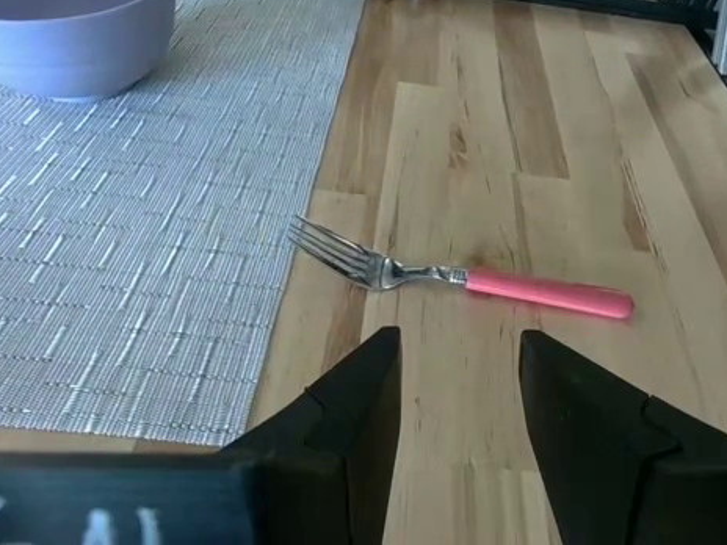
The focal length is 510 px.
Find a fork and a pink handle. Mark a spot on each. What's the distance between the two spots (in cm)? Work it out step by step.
Fork: at (368, 268), depth ≈ 28.8 cm
Pink handle: at (599, 301), depth ≈ 28.2 cm
Difference across the image ≈ 13.0 cm
Depth difference = 28.8 - 28.2 = 0.6 cm
Straight-line distance = sqrt(difference across the image^2 + depth difference^2) = sqrt(13.0^2 + 0.6^2) = 13.0 cm
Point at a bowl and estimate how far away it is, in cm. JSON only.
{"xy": [63, 38], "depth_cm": 28.9}
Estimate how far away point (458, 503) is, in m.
0.213
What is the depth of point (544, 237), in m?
0.324
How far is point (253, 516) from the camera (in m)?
0.035
